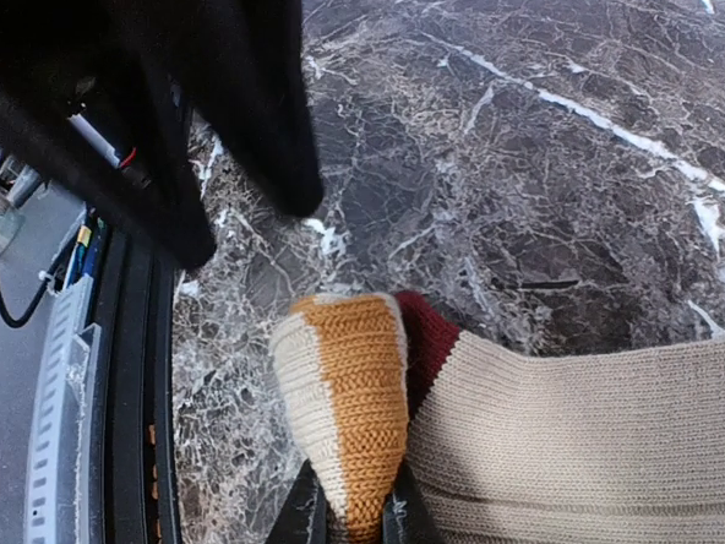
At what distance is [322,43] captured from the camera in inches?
11.13

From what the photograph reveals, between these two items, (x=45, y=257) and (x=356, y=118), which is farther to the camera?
(x=45, y=257)

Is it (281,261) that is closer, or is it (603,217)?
(603,217)

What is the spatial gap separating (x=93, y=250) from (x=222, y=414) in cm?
20.5

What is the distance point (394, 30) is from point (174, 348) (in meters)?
0.233

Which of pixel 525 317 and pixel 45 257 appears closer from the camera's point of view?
pixel 525 317

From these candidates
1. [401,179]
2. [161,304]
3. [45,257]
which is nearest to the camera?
[401,179]

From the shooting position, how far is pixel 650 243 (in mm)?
106

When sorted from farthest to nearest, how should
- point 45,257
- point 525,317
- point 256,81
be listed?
point 45,257 → point 525,317 → point 256,81

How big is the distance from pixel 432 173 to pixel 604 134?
0.070 metres

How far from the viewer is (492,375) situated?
10.0cm

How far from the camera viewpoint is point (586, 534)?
74 mm

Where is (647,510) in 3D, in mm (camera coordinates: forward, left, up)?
(69, -65, -54)

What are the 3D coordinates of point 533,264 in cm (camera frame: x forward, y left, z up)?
(12.1, -5.2, 0.2)

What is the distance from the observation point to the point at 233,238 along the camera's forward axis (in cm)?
19.2

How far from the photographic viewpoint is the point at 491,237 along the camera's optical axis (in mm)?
133

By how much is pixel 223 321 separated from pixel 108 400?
0.078 meters

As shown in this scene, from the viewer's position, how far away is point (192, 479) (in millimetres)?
129

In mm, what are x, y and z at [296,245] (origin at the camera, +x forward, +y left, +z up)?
(170, 27, 11)

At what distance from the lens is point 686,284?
95mm

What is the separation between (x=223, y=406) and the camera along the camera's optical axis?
0.142m

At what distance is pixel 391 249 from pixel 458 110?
7.6 cm

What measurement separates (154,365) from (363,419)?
131 millimetres
